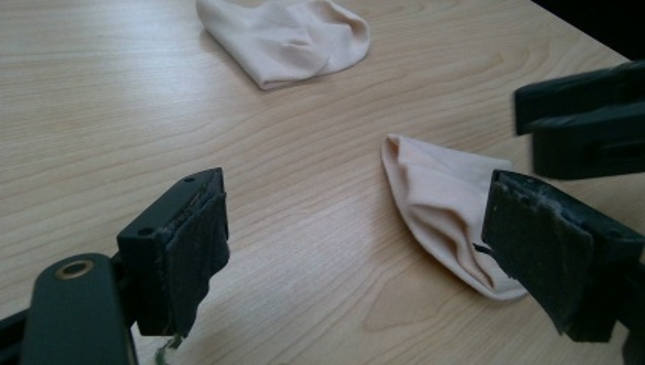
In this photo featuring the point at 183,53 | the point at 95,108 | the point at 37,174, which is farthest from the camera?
the point at 183,53

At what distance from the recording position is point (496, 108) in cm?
25.8

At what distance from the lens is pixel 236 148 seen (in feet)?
0.571

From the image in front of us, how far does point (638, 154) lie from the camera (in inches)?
4.26

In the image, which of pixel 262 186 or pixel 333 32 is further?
pixel 333 32

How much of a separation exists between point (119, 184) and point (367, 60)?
19.5 centimetres

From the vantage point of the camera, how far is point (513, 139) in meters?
0.237

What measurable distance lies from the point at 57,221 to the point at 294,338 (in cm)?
10.5

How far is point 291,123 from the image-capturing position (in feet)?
0.638

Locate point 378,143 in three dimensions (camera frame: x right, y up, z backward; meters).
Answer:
(0.034, 0.024, -0.201)

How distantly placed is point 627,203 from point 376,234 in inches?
7.45

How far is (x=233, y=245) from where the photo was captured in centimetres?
14.1

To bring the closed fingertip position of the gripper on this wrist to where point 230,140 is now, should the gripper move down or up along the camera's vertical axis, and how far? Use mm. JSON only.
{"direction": "up", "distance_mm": 30}

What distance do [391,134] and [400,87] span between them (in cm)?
6.1

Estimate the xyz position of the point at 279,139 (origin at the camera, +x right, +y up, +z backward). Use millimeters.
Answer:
(-24, 24, -185)

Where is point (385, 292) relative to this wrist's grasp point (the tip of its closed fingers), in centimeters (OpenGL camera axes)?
(1.8, -4.0, -2.9)

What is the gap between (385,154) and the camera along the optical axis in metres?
0.195

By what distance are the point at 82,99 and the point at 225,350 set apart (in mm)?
148

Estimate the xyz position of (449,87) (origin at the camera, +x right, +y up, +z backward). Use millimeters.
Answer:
(100, 76, -261)

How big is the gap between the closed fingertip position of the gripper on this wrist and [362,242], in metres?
0.048

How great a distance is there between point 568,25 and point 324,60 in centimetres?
40.0

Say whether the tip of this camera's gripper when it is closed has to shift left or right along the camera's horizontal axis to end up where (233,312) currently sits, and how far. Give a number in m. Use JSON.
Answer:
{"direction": "left", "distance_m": 0.043}

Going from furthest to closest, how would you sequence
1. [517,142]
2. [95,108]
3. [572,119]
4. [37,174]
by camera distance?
[517,142], [95,108], [37,174], [572,119]

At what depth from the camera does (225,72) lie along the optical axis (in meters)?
0.211

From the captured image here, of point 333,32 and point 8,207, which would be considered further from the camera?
point 333,32

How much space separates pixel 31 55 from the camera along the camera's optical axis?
18.2cm
